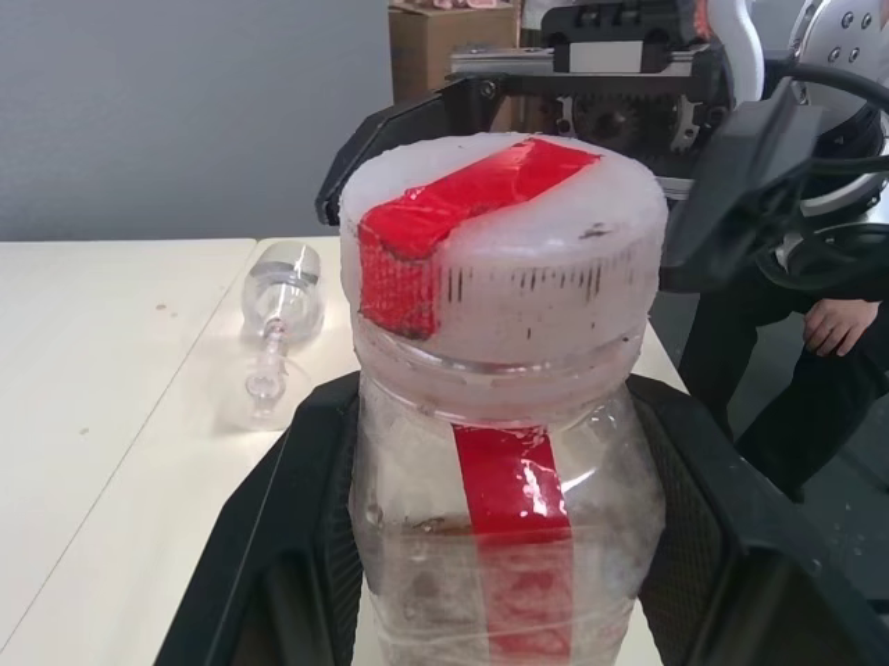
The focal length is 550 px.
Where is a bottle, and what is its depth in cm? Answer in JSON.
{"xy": [502, 253], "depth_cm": 5.6}
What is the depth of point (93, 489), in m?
0.34
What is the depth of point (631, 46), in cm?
13.5
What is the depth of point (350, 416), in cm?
7.9
